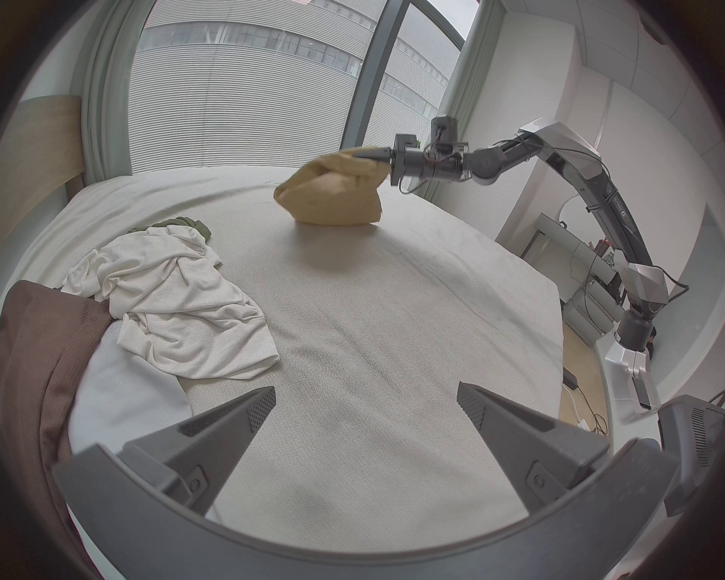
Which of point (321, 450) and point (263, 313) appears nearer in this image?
point (321, 450)

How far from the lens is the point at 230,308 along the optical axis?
0.187m

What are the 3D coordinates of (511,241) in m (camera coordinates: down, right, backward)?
(-0.572, 1.755, -1.920)

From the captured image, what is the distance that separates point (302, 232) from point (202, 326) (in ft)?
0.918

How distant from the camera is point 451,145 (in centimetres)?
29.4

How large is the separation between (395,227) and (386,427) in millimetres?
520

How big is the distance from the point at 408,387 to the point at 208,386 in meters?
0.203

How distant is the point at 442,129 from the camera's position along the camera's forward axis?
281 mm

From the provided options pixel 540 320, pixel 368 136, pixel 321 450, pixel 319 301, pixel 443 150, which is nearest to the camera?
pixel 321 450

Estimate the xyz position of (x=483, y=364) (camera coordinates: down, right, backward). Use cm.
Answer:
(11.2, 18.2, -25.2)

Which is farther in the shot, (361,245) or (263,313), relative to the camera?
(361,245)

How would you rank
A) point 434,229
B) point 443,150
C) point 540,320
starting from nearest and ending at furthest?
point 443,150
point 540,320
point 434,229

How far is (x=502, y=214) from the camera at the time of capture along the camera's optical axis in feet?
4.946

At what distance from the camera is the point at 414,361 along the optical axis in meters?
0.232

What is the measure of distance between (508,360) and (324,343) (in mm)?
299

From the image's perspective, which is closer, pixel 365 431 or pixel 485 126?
pixel 365 431

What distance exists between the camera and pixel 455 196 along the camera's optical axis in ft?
5.718

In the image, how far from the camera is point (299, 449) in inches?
5.06

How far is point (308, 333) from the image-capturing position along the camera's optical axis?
22.2cm

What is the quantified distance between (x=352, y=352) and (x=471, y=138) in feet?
7.243

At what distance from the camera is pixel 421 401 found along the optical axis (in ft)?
0.625

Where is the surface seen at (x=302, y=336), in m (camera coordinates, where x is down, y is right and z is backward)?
(0.053, -0.068, -0.216)

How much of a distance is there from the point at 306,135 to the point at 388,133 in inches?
25.11
